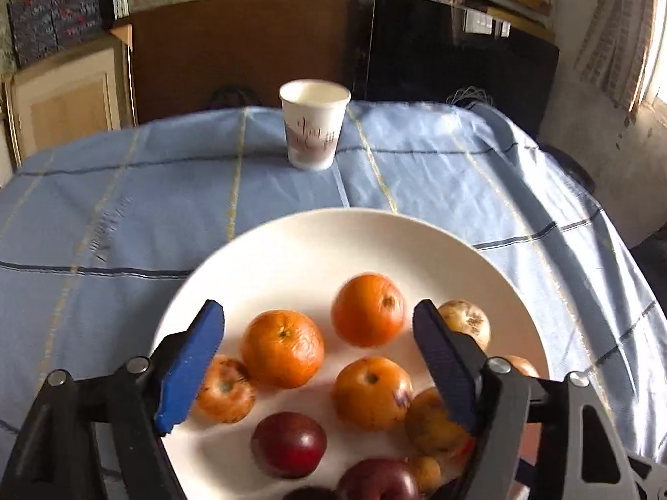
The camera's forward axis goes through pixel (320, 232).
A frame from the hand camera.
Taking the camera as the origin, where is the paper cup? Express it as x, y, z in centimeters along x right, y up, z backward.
(-0.5, 11.7, -27.6)
